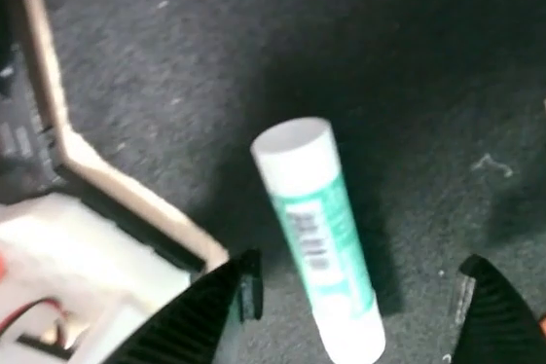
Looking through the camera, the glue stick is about 12 centimetres away.
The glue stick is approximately 2 centimetres in width.
